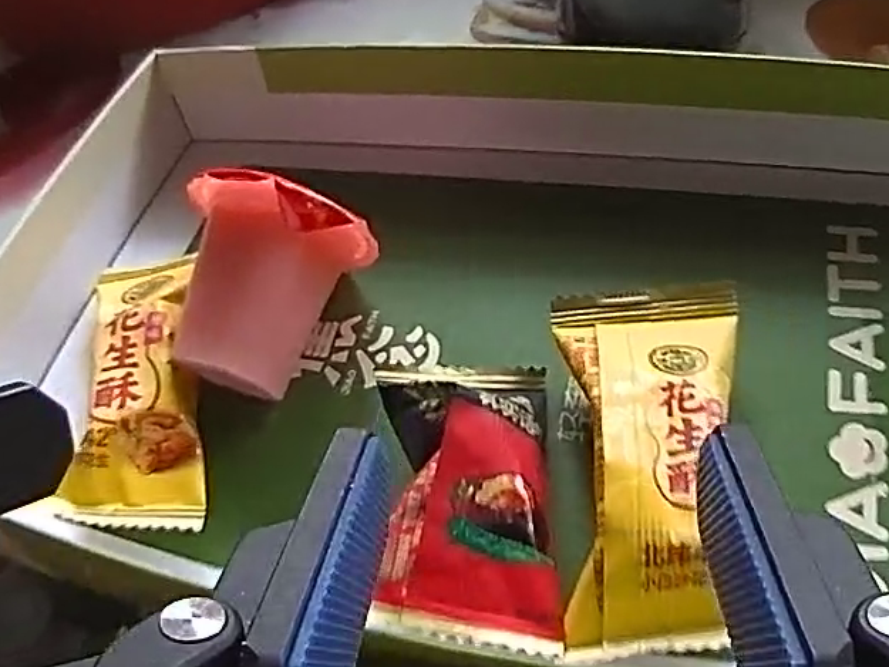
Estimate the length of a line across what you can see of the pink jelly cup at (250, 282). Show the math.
Physical size ≈ 4.7 cm
Opposite edges: (202, 379), (299, 185)
Apparent size = √((299 - 202)² + (379 - 185)²) = 217 px
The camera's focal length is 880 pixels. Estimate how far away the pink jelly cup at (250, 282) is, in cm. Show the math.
Depth = focal length · physical size / apparent size = 880 · 4.7 / 217 = 19.1 cm
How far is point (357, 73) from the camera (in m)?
0.23
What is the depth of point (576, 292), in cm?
20.6
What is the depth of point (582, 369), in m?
0.17
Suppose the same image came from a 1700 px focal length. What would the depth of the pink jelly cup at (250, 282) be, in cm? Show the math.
Depth = focal length · physical size / apparent size = 1700 · 4.7 / 217 = 36.8 cm
